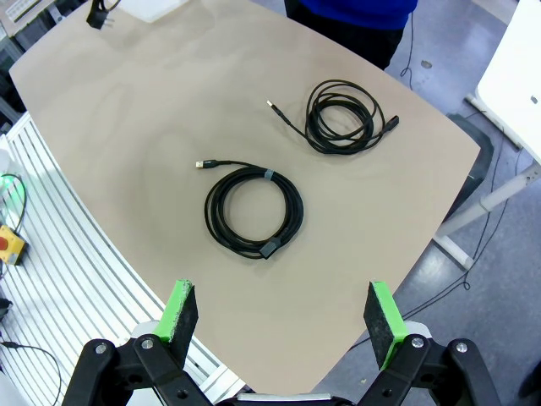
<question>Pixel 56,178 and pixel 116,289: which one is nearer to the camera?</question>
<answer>Pixel 116,289</answer>
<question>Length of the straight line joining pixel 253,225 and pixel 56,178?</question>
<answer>59.6 centimeters</answer>
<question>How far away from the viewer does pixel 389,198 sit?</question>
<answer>47.7 centimeters</answer>
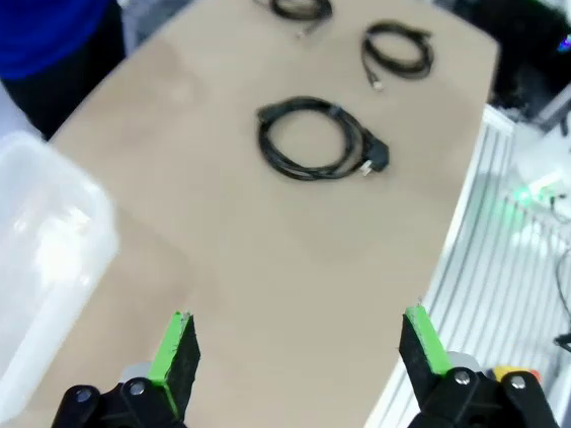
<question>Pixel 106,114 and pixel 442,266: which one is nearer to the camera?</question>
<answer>Pixel 106,114</answer>
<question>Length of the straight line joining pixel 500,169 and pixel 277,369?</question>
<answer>66.7 centimeters</answer>
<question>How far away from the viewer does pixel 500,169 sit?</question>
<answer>73.9 centimeters</answer>
